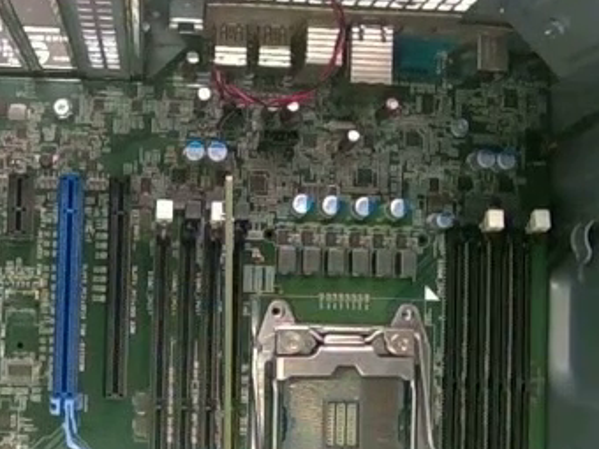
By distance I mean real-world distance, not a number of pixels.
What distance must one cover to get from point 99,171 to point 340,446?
153 millimetres

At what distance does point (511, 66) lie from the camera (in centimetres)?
32.7

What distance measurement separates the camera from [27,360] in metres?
0.27

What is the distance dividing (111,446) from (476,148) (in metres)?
0.20

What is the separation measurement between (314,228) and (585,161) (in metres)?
0.11

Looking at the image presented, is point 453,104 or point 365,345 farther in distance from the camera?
point 453,104

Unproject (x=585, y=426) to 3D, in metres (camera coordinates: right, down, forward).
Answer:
(0.114, 0.082, 0.293)

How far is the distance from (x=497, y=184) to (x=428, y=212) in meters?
0.03

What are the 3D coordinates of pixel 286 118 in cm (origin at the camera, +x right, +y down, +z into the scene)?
(-0.6, -4.4, 30.0)

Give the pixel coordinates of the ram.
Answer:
(229,360)

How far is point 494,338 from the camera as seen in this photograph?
1.014 feet

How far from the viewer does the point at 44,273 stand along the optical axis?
274 mm

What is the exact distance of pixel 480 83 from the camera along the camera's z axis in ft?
1.05

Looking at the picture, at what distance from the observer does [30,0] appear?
0.702 feet

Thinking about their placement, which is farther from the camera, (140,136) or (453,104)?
(453,104)

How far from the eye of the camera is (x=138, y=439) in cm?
27.5

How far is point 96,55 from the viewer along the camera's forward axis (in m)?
0.26

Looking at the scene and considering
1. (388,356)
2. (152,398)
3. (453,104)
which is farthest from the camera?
(453,104)

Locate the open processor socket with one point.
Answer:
[346, 421]
